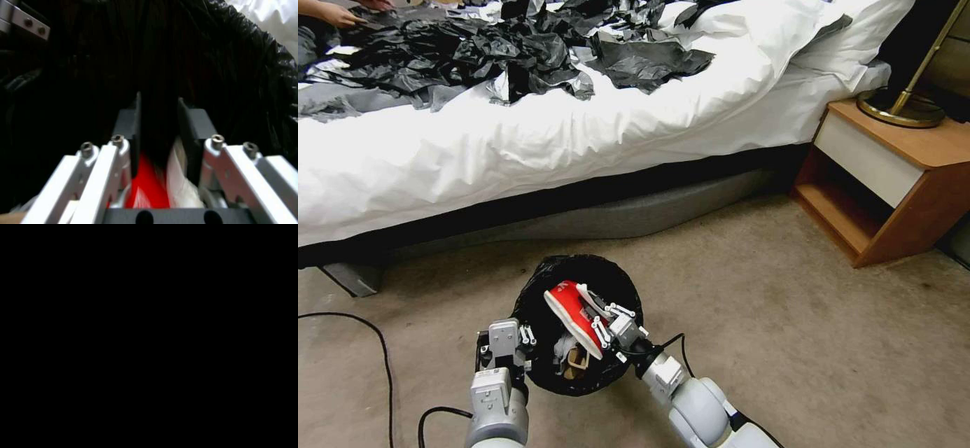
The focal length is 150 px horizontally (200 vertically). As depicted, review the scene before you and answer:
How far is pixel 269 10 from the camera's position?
321 mm

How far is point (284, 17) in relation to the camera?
31.2 centimetres

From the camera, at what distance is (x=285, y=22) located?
312mm

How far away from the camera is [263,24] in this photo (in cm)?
32.9

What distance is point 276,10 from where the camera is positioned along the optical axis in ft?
1.037

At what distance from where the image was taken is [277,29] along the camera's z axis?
32.0cm
